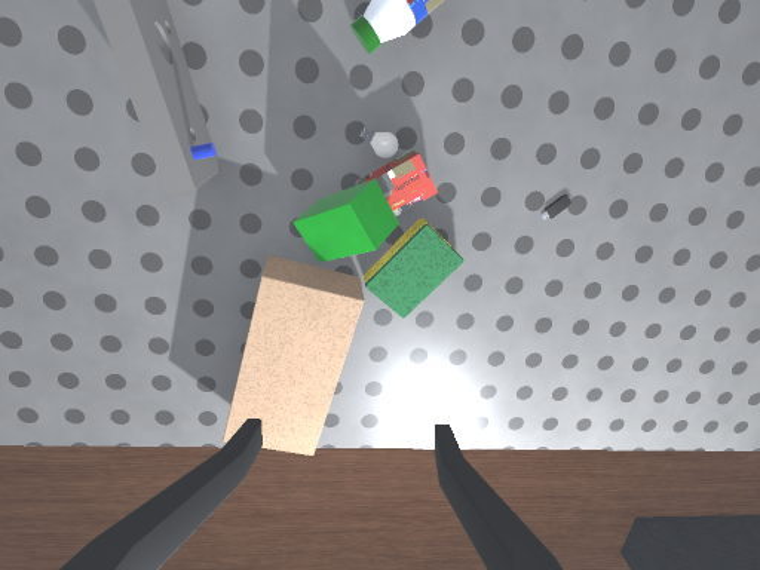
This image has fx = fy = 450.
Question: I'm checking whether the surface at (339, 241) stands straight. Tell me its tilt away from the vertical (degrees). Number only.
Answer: 50

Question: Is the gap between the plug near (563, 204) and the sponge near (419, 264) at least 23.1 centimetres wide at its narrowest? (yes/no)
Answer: No.

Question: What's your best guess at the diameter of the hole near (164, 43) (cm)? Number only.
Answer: 3.2

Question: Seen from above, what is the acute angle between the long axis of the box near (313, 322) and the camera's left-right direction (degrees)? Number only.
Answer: 72

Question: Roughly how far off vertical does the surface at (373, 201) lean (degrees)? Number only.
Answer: 40

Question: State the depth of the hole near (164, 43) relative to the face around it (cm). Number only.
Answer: 0.4

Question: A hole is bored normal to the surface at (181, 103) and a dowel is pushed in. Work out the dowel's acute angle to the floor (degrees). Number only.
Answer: 0

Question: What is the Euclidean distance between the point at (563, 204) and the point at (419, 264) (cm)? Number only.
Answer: 18.2

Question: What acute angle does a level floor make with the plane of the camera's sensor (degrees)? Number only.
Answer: 24

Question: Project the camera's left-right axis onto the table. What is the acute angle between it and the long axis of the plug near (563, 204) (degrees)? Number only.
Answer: 38

